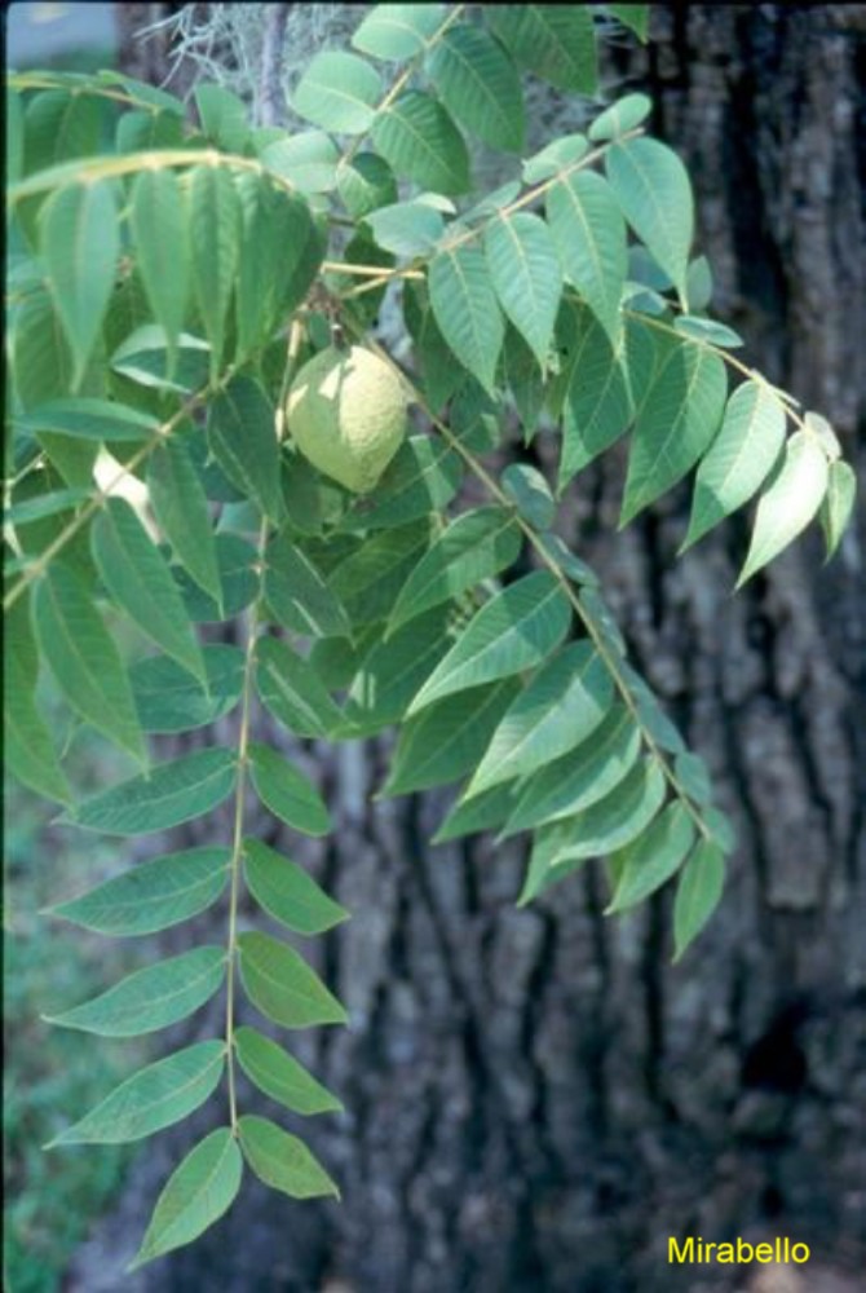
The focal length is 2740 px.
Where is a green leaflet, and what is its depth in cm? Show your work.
Location: (215, 251)
Endpoints: (212, 166), (215, 378)
Size in the image = sqrt((215 - 212)**2 + (378 - 166)**2) = 212 px
True size ~ 7.2 cm
Depth = focal length * true size / size in the image = 2740 * 7.2 / 212 = 93.1 cm
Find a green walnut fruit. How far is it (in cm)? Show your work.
Location: (348, 415)
Endpoints: (334, 347), (359, 493)
Size in the image = sqrt((359 - 334)**2 + (493 - 347)**2) = 148 px
True size ~ 5.6 cm
Depth = focal length * true size / size in the image = 2740 * 5.6 / 148 = 103.7 cm
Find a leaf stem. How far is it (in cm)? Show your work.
Location: (235, 833)
Endpoints: (235, 1133), (261, 523)
Size in the image = sqrt((261 - 235)**2 + (1133 - 523)**2) = 611 px
True size ~ 25.2 cm
Depth = focal length * true size / size in the image = 2740 * 25.2 / 611 = 113.0 cm
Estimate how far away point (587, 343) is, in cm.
106.5
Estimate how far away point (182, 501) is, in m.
1.00
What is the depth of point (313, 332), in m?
1.06
